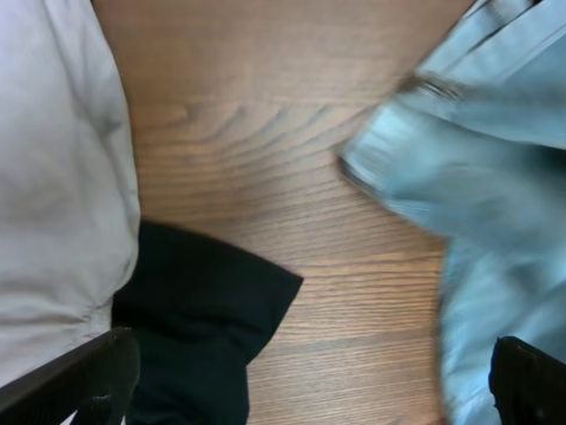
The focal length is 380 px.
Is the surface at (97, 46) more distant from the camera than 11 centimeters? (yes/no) yes
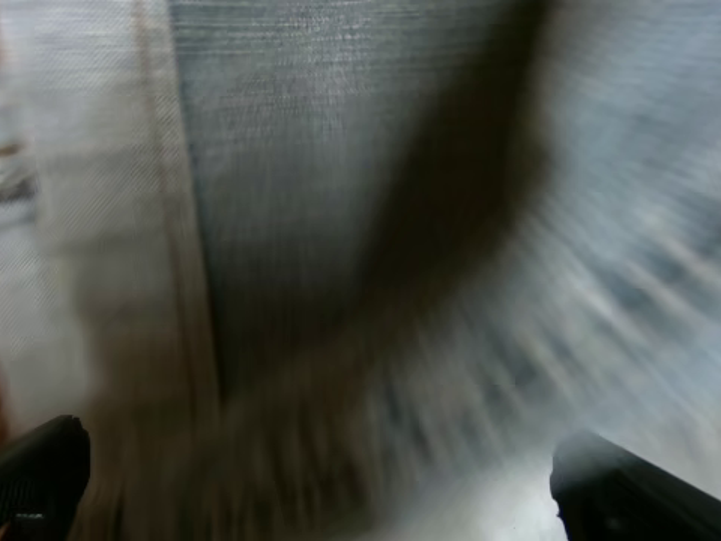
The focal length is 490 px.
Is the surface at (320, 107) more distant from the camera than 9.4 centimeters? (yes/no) yes
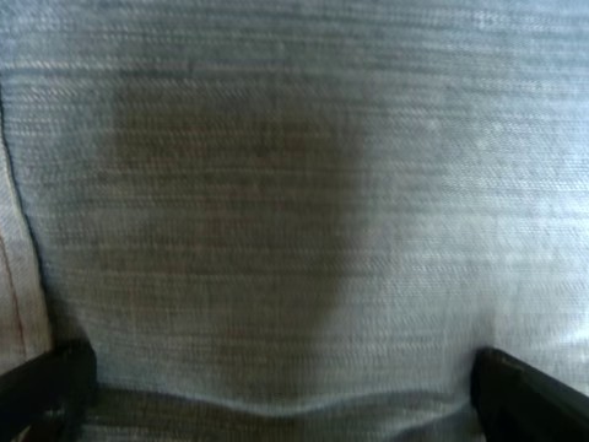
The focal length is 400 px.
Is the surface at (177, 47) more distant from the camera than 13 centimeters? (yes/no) no
